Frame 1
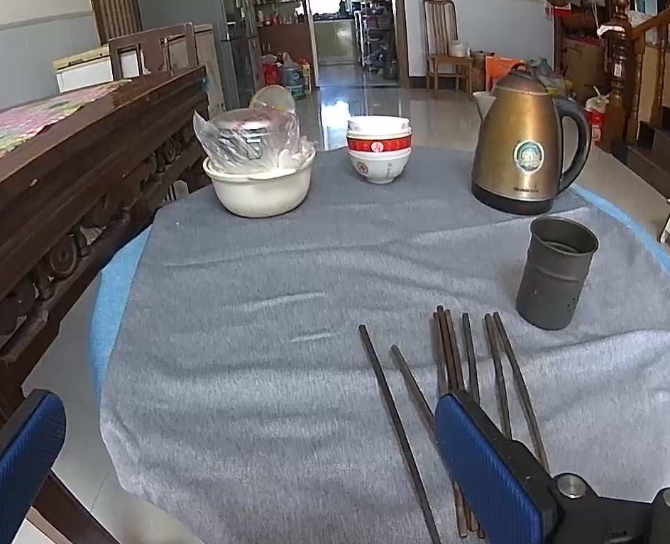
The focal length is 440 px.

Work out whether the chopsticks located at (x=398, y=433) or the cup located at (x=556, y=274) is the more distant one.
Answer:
the cup
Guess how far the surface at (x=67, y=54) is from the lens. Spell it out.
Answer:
one thousand seven hundred seventy-four millimetres
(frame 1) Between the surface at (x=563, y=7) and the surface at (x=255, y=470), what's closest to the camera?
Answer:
the surface at (x=255, y=470)
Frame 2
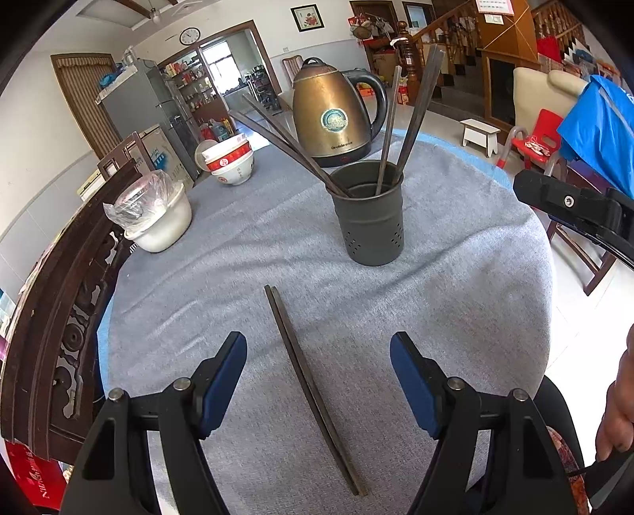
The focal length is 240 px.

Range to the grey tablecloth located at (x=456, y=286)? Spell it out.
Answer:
two hundred thirty-four millimetres
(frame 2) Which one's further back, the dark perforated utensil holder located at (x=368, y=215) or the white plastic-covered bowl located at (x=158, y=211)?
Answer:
the white plastic-covered bowl
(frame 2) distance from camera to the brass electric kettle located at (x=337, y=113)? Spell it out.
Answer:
three hundred eighty-seven millimetres
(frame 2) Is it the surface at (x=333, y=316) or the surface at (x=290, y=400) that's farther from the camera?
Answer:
the surface at (x=333, y=316)
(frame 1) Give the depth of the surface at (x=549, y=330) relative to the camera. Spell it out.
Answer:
four hundred forty-nine millimetres
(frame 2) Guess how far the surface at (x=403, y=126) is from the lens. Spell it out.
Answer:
one thousand nine hundred seventy-three millimetres
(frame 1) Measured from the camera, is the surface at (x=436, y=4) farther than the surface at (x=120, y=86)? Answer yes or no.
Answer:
yes
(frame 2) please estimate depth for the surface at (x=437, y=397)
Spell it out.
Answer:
sixty-four millimetres
